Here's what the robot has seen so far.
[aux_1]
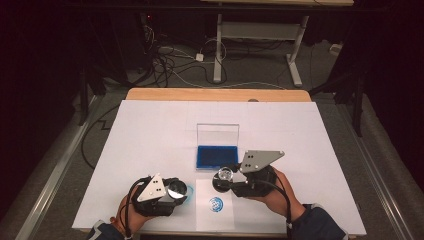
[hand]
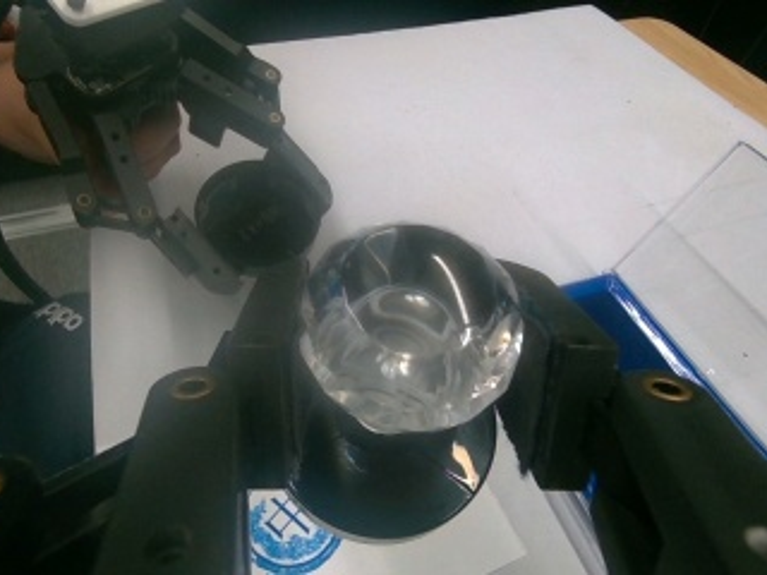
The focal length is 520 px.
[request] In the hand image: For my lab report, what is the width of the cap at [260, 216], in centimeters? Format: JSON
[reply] {"value_cm": 4.9}
